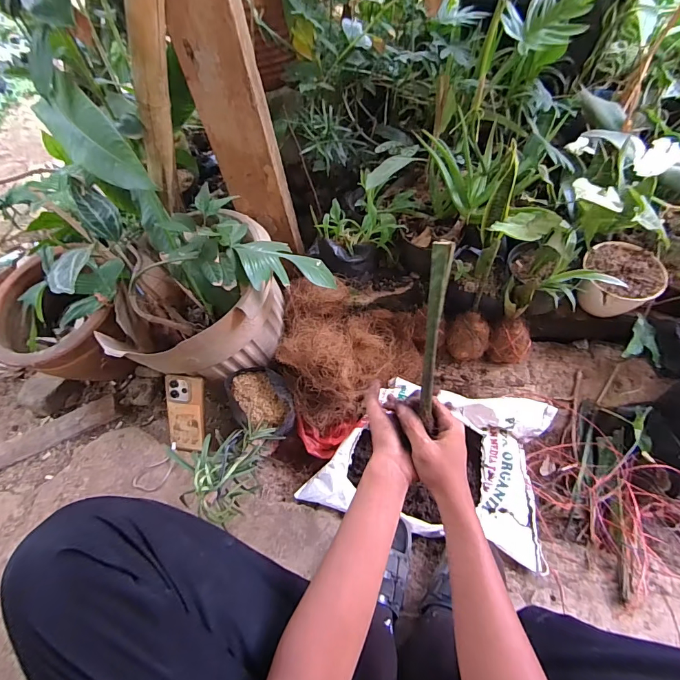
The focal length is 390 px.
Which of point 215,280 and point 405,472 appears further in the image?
point 215,280

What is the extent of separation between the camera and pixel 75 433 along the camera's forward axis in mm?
902

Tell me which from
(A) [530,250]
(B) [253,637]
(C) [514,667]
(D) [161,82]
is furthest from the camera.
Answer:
(A) [530,250]

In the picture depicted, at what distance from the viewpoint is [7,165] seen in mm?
1742

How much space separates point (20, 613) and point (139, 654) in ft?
0.350

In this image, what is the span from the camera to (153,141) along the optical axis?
0.718 m

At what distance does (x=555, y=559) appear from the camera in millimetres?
674

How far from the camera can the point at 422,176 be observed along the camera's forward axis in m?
0.999

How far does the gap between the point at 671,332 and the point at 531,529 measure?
0.527 meters

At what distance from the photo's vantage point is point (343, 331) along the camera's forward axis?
0.767m

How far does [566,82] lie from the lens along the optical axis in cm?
103.0

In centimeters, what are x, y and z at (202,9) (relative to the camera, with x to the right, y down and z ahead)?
(-20.8, -49.7, 59.3)

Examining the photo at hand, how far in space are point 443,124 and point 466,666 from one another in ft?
3.139

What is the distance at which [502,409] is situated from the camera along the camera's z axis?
0.759 meters

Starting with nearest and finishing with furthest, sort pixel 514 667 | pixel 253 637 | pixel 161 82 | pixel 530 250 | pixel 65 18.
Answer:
pixel 514 667 → pixel 253 637 → pixel 65 18 → pixel 161 82 → pixel 530 250

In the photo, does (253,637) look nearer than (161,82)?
Yes

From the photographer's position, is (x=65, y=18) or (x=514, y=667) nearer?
(x=514, y=667)

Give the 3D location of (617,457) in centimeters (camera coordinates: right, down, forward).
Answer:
(52.7, 22.3, 74.7)

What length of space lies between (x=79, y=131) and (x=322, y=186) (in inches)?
29.26

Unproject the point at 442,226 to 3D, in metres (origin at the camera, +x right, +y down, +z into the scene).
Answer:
(0.239, -0.264, 0.913)

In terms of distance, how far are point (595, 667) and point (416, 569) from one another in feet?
0.942

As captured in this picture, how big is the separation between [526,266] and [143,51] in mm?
794

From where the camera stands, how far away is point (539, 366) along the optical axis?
87.2 centimetres
